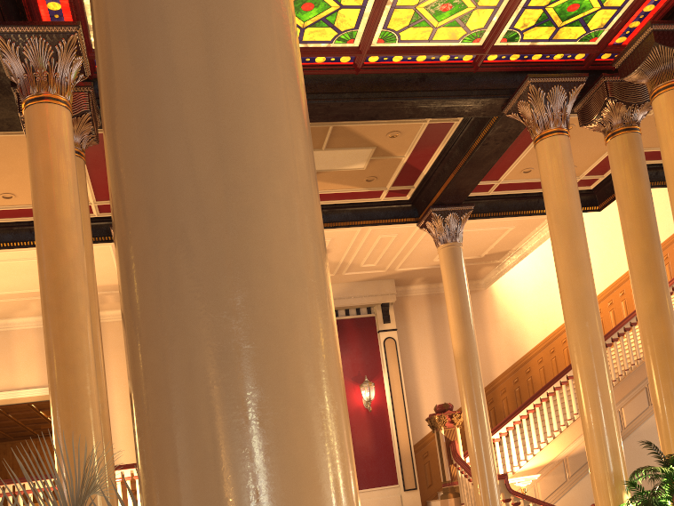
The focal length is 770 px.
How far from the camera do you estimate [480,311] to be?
16.5 m

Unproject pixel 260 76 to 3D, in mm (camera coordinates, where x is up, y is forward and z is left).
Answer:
(269, 1302, 123)

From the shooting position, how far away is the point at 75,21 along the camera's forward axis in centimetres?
646

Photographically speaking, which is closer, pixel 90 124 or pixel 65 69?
pixel 65 69

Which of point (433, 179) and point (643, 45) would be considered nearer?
point (643, 45)

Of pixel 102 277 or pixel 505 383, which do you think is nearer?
pixel 102 277

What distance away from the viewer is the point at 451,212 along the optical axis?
11162mm

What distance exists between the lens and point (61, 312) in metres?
5.83

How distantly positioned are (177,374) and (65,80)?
590 cm

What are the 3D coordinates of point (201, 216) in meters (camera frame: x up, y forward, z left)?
(0.05, 1.19, 0.20)

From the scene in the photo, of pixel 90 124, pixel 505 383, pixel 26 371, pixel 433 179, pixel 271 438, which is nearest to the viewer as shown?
pixel 271 438

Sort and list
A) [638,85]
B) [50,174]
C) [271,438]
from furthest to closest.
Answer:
[638,85] > [50,174] > [271,438]

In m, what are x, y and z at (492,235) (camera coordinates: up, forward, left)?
(0.30, 14.01, -2.75)

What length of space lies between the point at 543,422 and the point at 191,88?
46.3 ft

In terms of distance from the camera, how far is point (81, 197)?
7.08 meters

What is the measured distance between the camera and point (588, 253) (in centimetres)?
783

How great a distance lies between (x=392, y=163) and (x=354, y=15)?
317 cm

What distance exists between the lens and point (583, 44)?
27.4 ft

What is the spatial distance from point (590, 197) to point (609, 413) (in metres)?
5.69

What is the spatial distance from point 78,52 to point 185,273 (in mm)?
5988

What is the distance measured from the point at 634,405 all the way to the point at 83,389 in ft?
31.5

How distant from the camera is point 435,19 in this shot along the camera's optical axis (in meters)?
7.61

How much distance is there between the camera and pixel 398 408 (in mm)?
15104
